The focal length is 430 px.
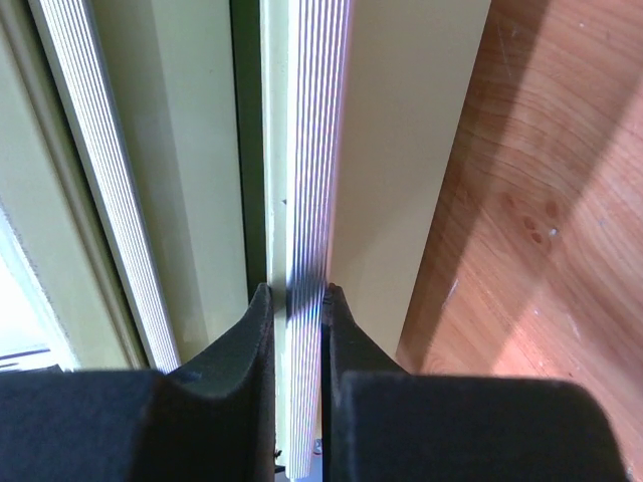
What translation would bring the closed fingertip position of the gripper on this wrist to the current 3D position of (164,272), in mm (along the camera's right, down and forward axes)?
(-57, -6, 23)

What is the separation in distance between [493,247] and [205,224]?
0.108 m

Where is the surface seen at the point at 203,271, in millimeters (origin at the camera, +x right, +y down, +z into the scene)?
(-48, 13, 177)

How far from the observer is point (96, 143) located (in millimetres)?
135

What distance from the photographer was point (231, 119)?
0.480 feet

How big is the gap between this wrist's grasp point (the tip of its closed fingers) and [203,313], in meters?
0.063

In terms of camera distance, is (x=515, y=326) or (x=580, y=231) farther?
(x=515, y=326)

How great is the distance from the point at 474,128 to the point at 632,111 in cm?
6.1

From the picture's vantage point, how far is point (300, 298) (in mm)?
136

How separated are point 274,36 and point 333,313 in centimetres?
6.9

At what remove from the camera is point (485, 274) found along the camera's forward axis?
0.536 feet

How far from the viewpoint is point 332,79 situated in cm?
9.8

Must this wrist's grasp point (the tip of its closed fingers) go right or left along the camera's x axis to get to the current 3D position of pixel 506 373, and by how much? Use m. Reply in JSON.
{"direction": "right", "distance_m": 0.074}

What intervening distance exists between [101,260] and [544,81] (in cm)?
16.5

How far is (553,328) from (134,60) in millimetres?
152

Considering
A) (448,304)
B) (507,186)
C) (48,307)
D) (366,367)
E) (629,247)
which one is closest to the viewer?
(366,367)

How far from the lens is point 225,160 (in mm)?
153

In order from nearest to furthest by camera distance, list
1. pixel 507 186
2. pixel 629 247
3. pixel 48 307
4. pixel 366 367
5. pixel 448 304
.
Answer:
1. pixel 366 367
2. pixel 629 247
3. pixel 507 186
4. pixel 48 307
5. pixel 448 304

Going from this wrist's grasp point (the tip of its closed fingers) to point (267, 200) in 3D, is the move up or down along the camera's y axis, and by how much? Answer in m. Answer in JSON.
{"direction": "up", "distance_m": 0.030}

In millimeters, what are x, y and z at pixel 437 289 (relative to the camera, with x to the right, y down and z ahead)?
(54, 23, 201)

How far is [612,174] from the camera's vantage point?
10.7cm

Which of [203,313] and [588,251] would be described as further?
[203,313]

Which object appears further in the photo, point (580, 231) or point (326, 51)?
point (580, 231)

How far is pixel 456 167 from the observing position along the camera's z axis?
0.172 meters

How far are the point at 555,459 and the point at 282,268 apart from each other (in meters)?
0.107

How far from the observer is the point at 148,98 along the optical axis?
0.442 ft

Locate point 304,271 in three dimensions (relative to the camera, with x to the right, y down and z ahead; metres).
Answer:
(-0.005, 0.009, 0.130)
